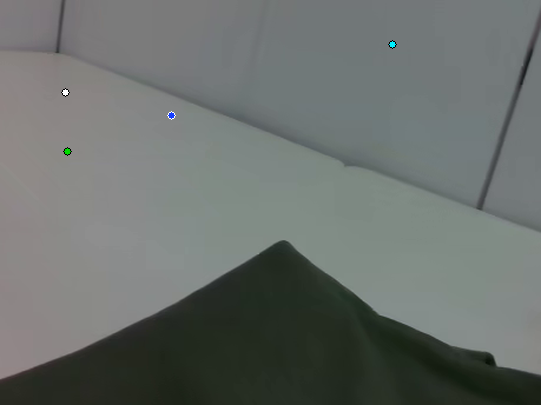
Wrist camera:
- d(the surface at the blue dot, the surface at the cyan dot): 0.310 m
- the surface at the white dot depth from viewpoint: 0.968 m
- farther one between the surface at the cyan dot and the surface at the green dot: the surface at the cyan dot
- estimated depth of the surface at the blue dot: 0.983 m
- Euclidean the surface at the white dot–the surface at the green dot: 0.266 m
